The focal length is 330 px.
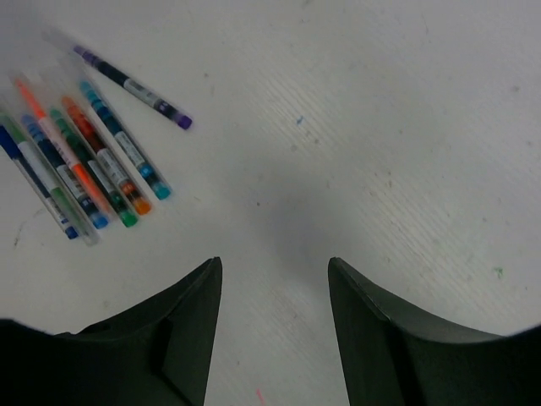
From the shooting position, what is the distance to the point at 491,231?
206mm

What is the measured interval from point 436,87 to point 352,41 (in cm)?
6.3

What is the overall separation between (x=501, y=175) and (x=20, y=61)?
0.372 m

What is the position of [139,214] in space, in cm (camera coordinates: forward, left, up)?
(25.1, 10.5, -0.5)

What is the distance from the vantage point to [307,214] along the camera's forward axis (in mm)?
228

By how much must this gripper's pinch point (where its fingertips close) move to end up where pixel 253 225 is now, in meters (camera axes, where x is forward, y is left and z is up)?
(0.086, 0.016, 0.006)

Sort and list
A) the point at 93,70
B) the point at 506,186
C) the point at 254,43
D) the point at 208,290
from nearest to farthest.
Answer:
the point at 208,290, the point at 506,186, the point at 254,43, the point at 93,70

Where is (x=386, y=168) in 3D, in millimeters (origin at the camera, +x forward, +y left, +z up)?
(218, -72, 26)

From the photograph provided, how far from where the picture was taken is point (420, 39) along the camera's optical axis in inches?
8.43

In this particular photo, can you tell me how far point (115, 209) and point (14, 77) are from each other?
0.147 metres

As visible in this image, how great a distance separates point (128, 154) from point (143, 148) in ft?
0.039

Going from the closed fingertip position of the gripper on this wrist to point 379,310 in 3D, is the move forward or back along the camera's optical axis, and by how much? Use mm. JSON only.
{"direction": "back", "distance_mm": 65}

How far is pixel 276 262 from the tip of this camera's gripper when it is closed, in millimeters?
85

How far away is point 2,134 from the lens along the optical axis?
26.9 cm

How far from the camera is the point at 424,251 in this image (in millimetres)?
213

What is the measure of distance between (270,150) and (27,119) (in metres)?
0.203

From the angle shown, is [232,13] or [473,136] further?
[232,13]

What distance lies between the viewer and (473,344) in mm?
43

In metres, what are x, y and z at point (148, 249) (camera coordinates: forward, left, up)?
(0.250, 0.097, -0.031)

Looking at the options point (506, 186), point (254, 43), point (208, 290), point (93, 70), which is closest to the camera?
point (208, 290)

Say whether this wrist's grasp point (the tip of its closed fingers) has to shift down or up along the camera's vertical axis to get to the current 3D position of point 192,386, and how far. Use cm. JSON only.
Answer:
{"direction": "down", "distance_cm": 3.4}

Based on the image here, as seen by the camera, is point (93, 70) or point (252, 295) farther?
point (93, 70)

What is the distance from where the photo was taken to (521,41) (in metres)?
0.203

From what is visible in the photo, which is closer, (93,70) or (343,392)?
(343,392)

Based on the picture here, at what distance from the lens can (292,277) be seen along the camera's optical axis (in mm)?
230

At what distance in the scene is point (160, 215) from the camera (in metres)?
0.248

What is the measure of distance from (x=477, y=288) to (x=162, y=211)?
0.220 m
